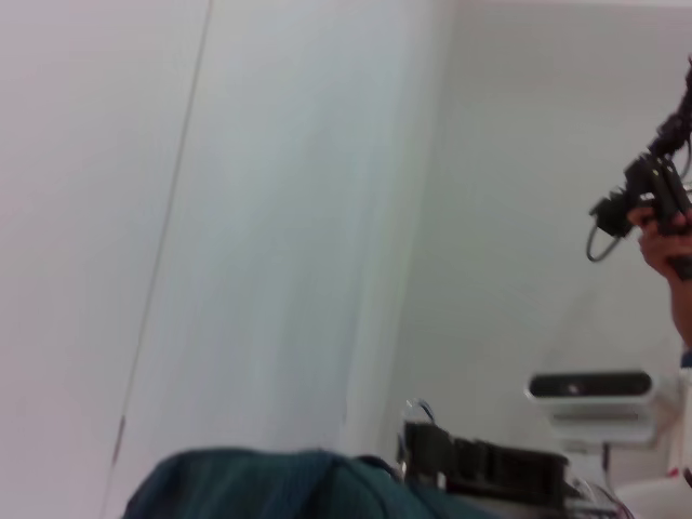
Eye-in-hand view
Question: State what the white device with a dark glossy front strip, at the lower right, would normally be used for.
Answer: Probably capturing images or sensing depth

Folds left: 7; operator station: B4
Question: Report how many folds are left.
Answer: 7 folds

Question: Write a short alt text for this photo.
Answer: A tilted view of pale walls with teal fabric at the bottom and a hand holding a black device at the right.

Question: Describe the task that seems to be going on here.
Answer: Someone seems to be handling a black device with a cable, though the exact task isn't clear.

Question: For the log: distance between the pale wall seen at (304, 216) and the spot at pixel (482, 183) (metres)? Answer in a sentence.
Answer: A straight line from the pale wall seen at (304, 216) to the spot at pixel (482, 183) would be 0.76 m long.

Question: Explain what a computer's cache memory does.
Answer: It keeps frequently used data close to the processor so it can be accessed faster.

